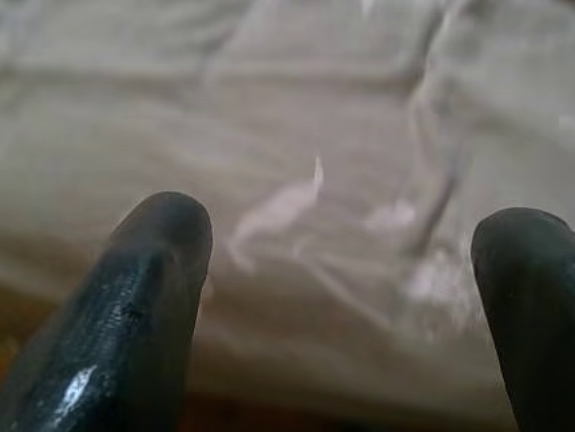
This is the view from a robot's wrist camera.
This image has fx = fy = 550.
- distance from camera to pixel x=246, y=36?
- about 36.1 centimetres
- Estimate the camera's range to pixel x=457, y=244.
- about 31.2 centimetres
- Find the distance between pixel x=416, y=355 and pixel x=151, y=20.
- about 27.5 centimetres
- Check if pixel x=416, y=355 is closer to camera than pixel x=43, y=40.
- yes
